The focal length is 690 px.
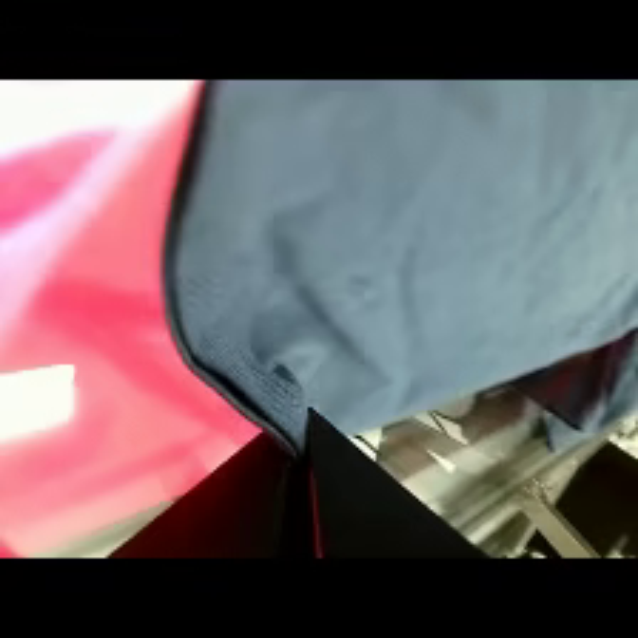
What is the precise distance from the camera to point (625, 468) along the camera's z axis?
66.4 centimetres

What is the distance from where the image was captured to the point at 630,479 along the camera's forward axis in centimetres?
65.4

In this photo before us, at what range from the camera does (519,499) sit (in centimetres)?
55.2

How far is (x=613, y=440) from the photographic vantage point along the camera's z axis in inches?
28.06

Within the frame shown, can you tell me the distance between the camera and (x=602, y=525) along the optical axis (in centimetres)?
65.4

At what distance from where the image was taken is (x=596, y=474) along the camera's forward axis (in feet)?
2.184

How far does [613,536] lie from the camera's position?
0.648 meters

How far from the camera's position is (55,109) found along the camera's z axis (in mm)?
119

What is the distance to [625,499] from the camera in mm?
647
